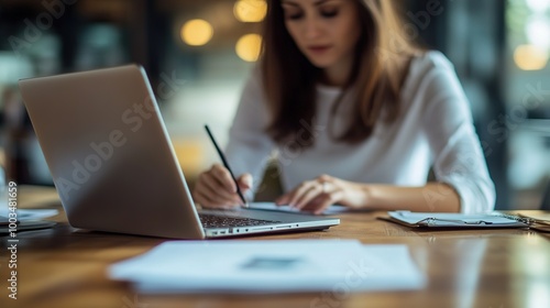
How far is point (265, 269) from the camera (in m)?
0.610
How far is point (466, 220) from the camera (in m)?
0.982
